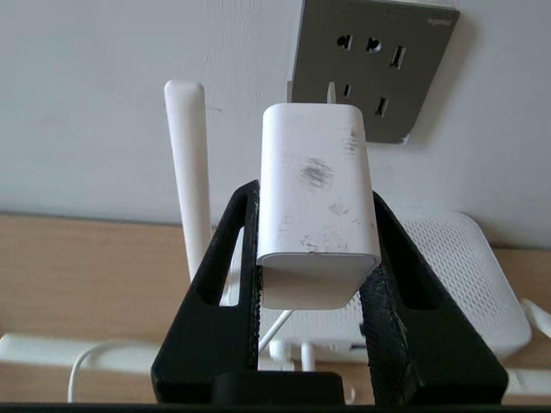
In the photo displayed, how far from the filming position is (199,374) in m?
0.064

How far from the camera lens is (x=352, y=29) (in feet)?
0.688

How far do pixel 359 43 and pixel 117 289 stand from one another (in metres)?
0.242

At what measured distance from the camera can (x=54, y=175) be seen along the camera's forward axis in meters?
0.294

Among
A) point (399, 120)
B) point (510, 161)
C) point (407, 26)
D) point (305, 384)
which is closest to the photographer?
point (305, 384)

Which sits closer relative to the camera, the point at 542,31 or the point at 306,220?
the point at 306,220

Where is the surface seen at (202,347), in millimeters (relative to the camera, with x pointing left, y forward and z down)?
(14, 68, 26)

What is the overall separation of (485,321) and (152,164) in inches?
10.34

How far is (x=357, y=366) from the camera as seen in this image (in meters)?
0.252

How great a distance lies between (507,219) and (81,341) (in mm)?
367

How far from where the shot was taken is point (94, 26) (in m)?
0.221

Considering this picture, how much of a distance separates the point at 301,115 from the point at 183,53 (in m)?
0.165

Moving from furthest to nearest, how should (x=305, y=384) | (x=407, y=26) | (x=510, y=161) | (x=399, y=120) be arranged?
(x=510, y=161) > (x=399, y=120) > (x=407, y=26) > (x=305, y=384)

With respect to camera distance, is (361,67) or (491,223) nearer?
(361,67)

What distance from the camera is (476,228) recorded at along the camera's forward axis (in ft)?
1.012

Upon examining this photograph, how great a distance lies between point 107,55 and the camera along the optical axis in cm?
23.1

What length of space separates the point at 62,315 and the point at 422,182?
29.5 centimetres

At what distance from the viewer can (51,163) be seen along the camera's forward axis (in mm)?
287

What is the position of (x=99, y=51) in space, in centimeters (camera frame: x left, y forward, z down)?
(10.9, 23.0, -9.6)

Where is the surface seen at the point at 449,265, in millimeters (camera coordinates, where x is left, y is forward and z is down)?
(-128, 275, 44)

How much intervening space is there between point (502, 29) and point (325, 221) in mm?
229

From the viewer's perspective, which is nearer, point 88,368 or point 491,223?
point 88,368

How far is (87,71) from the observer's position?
0.783 feet
